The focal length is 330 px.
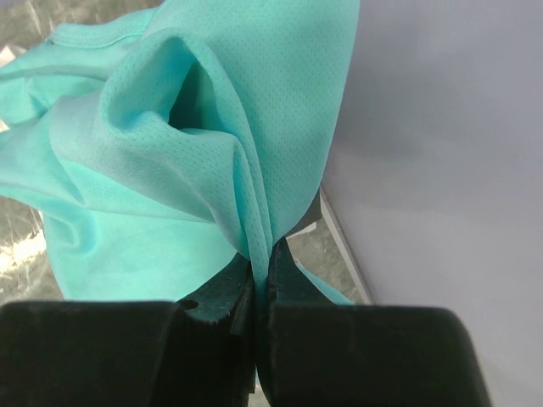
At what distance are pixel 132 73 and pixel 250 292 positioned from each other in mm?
79

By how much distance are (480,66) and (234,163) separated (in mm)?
144

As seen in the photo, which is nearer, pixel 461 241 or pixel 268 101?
pixel 268 101

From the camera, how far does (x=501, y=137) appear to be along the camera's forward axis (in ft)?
0.58

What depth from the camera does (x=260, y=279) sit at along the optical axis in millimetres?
94

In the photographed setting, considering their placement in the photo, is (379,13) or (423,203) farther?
(423,203)

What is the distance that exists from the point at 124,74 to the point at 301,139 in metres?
0.06

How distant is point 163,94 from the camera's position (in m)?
0.11

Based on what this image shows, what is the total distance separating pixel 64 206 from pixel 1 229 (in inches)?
6.06

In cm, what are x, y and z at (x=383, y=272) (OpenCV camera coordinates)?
(12.2, 8.2, 38.8)

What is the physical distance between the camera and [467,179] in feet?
0.69

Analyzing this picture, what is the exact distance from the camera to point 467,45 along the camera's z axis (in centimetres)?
16.7

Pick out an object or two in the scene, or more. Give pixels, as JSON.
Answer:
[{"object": "cloth", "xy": [196, 127]}]

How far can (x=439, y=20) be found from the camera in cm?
17.3

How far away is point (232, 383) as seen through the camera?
64 mm

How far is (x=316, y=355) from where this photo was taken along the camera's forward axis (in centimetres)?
3.0

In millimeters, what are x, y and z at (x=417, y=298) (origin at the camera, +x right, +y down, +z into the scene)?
(146, 100, 346)

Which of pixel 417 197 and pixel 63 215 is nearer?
pixel 63 215
